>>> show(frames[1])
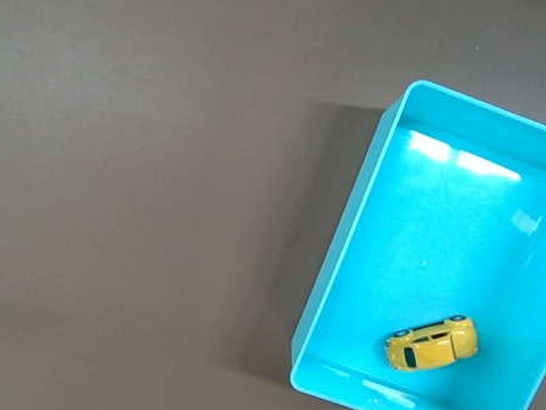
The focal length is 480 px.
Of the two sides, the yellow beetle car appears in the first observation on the right.
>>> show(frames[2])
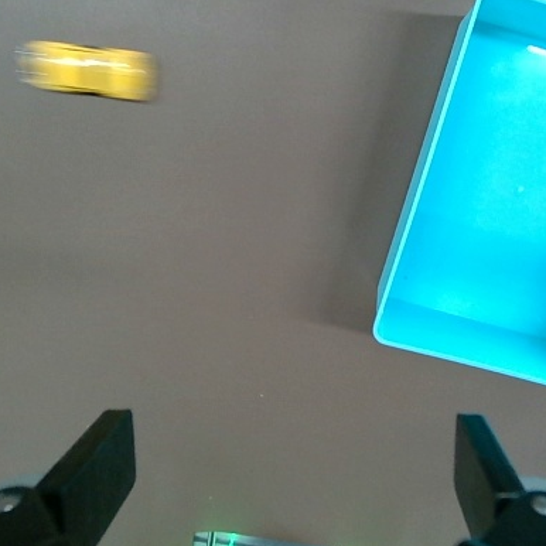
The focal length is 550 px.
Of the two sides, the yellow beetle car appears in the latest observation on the left.
